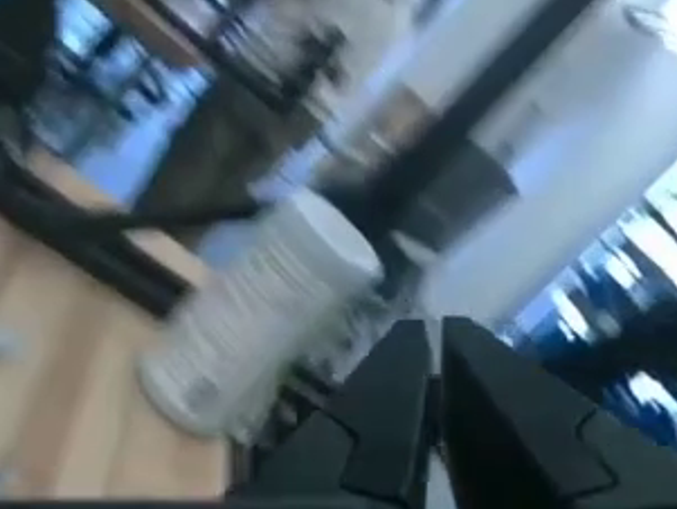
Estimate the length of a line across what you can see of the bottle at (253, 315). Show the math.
Physical size ≈ 9.7 cm
Endpoints: (213, 277), (297, 356)
Size in the image = √((297 − 213)² + (356 − 277)²) = 115 px
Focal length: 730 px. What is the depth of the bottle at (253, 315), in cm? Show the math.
Distance = focal length × physical size ÷ size in the image = 730 × 9.7 ÷ 115 = 61.6 cm
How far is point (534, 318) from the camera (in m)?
4.89
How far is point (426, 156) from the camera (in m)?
0.71
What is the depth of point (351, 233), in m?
0.66
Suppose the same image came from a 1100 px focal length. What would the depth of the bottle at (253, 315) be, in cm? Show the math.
Distance = focal length × physical size ÷ size in the image = 1100 × 9.7 ÷ 115 = 92.8 cm
